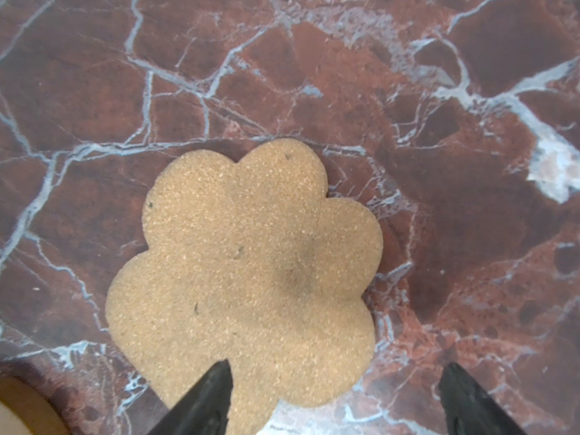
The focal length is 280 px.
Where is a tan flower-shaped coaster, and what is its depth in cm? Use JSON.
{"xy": [245, 285], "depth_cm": 12.3}
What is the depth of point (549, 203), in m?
0.116
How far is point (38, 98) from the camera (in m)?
0.141
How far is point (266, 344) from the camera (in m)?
0.122
